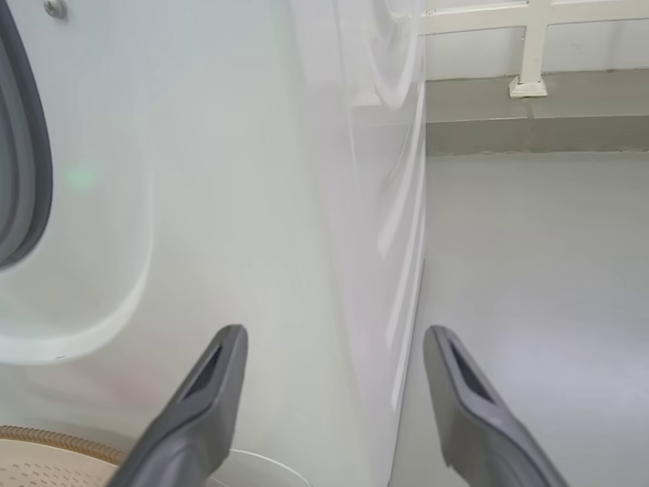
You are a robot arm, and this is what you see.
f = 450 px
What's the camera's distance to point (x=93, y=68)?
17.9 centimetres
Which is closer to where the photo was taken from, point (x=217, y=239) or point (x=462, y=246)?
point (x=217, y=239)
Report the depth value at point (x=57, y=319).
31.2 centimetres
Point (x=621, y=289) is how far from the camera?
58.1 centimetres
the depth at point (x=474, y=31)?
84.5 centimetres
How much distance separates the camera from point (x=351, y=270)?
22.2 centimetres
